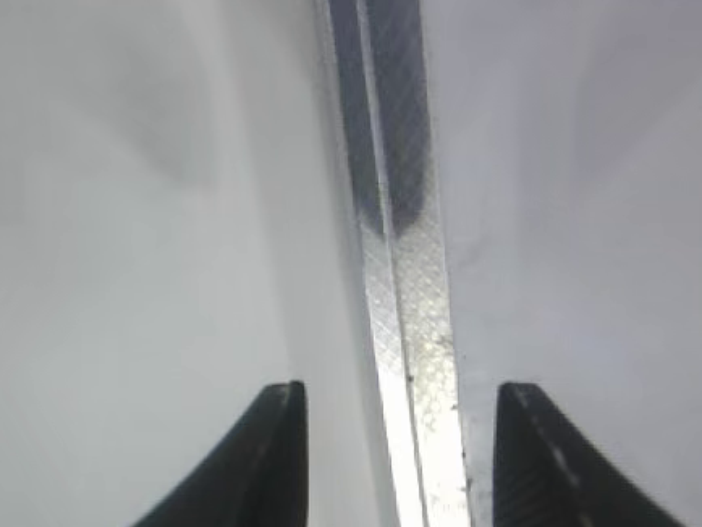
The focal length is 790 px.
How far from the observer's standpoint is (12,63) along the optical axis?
0.138 m

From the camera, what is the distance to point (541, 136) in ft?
0.495

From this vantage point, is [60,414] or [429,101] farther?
[60,414]

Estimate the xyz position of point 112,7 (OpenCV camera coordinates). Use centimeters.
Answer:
(-4.0, -4.4, 13.6)

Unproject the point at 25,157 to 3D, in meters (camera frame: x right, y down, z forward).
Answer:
(-0.058, -0.019, 0.145)

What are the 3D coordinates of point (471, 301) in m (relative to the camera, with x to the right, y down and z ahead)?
(0.025, 0.008, 0.164)

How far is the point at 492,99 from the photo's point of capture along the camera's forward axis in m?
0.146

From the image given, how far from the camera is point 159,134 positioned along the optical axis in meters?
0.147

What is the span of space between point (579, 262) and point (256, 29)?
0.080 meters

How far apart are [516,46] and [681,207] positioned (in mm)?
52

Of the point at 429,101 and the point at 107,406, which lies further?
the point at 107,406

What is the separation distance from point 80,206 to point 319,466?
79mm

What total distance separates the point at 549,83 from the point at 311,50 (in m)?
0.045

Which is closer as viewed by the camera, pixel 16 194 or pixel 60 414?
pixel 16 194

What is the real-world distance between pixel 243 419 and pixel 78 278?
0.067m

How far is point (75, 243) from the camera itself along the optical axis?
0.153 m

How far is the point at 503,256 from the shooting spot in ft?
0.528

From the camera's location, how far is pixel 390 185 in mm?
152

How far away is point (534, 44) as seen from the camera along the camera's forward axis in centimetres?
14.3

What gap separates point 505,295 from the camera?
0.541ft
